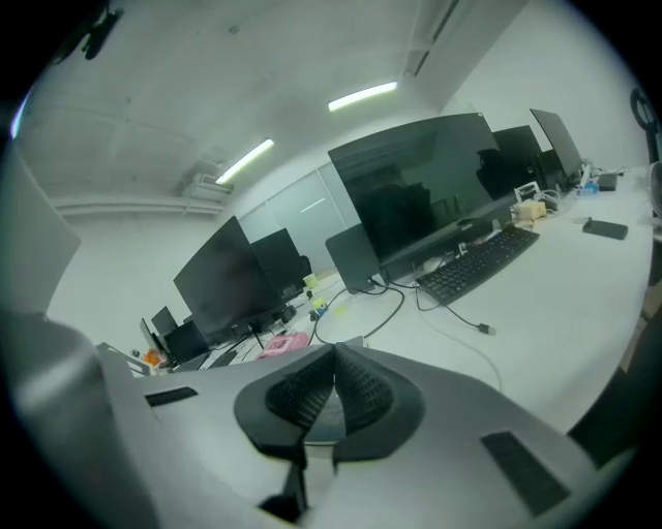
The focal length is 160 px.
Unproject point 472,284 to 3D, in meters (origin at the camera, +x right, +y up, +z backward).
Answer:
(0.335, -0.045, -0.305)

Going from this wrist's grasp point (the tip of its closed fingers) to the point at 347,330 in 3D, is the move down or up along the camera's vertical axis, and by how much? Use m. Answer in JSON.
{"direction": "down", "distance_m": 0.133}

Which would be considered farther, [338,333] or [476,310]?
[338,333]

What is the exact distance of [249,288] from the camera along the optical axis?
21.28 inches

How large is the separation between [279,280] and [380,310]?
32.17 inches

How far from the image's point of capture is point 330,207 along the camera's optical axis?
3.103 metres

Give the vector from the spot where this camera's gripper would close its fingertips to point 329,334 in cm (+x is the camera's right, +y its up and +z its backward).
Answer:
(-0.4, -15.4, -34.6)

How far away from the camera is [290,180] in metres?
3.094

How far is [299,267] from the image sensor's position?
115.2cm

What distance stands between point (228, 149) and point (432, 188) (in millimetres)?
3919

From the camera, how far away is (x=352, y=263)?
0.592 m

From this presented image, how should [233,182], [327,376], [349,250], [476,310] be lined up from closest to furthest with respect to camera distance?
[327,376], [476,310], [349,250], [233,182]

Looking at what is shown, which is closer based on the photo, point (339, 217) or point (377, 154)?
point (377, 154)

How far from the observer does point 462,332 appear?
228 mm

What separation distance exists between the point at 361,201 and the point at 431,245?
0.246m

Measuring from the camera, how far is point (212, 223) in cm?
329.4

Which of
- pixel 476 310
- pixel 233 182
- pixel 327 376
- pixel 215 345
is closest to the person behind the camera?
pixel 327 376

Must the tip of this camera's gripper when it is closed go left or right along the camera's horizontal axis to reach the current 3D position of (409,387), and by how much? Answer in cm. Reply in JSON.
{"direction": "right", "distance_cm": 3.8}

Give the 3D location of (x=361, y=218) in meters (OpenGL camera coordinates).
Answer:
(0.079, 0.132, -0.425)

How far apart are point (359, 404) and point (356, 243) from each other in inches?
20.86

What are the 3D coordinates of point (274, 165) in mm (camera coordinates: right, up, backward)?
(-1307, 2241, -3057)

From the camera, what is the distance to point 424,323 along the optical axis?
1.000 feet

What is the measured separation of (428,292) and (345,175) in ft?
1.284

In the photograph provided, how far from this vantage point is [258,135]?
2.617m

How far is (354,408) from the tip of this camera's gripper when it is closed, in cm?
5.0

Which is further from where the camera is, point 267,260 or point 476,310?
point 267,260

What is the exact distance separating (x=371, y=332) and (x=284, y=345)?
261mm
